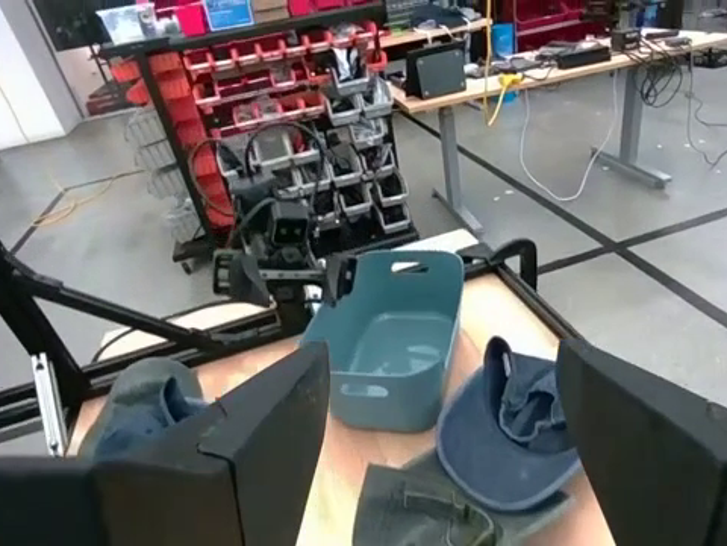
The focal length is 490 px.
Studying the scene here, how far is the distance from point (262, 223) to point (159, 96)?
91.56 inches

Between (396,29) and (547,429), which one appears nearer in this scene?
(547,429)

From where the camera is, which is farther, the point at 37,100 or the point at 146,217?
the point at 37,100

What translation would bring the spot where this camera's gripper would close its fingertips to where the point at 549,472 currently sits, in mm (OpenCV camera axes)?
(177, 189, 388)

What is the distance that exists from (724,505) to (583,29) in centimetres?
579.0

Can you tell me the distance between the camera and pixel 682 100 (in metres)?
4.00

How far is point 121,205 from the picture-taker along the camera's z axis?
14.058 feet

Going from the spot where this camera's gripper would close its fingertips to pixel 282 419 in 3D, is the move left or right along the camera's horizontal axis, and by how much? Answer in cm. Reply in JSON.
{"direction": "left", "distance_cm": 2.9}

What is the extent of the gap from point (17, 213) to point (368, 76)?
12.270 ft

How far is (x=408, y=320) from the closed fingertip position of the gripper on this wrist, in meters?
0.71

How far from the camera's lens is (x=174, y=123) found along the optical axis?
2.71 meters

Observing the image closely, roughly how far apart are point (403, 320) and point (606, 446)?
0.74 metres

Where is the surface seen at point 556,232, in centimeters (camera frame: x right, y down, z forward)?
(107.1, -22.2, 264.6)

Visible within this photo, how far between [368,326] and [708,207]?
2595mm

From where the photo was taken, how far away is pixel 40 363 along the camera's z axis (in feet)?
2.46

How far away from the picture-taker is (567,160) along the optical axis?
345.6 centimetres

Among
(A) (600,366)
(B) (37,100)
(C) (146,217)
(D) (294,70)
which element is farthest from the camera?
(B) (37,100)

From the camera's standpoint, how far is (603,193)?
9.561ft

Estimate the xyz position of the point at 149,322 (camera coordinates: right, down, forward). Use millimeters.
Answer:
(-333, 77, 780)

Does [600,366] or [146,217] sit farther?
[146,217]

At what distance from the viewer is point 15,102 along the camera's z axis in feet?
17.58

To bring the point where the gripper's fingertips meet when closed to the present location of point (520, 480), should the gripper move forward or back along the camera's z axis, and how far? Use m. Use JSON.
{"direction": "forward", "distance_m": 0.402}

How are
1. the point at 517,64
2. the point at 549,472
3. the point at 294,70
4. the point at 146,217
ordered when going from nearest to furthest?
the point at 549,472
the point at 294,70
the point at 517,64
the point at 146,217

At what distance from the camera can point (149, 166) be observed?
2.86m

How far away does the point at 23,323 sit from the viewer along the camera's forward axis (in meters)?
0.72

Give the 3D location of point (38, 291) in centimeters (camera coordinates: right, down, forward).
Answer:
(-45.6, 2.7, 70.9)

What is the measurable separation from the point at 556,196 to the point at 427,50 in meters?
1.27
